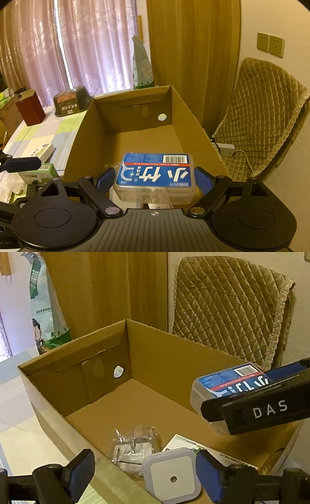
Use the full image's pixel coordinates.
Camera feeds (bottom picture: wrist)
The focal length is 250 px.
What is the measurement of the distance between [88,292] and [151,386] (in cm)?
43.0

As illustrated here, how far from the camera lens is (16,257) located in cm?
72.6

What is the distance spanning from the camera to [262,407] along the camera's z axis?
0.133 meters

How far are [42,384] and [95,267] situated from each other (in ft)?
1.633

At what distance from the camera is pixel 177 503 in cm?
27.2

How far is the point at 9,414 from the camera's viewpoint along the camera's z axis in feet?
1.422

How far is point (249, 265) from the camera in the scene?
2.172ft

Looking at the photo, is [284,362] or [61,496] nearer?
[61,496]

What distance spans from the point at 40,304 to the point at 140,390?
0.932 ft

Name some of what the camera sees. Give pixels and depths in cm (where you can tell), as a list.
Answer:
- white square night light (172, 478): 27.2 cm
- open cardboard box (97, 393): 45.8 cm
- clear plastic packet (133, 451)

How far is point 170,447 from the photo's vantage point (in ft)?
1.096

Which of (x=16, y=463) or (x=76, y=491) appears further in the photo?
(x=16, y=463)

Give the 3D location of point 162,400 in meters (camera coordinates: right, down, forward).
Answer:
(0.013, 0.040, 0.459)

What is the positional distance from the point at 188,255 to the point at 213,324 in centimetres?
28.1

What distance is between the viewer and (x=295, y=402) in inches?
4.76

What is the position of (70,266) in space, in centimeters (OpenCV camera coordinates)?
(-24.1, -32.5, 66.0)

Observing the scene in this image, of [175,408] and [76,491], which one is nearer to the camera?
[76,491]

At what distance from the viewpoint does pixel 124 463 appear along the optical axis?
1.045 feet
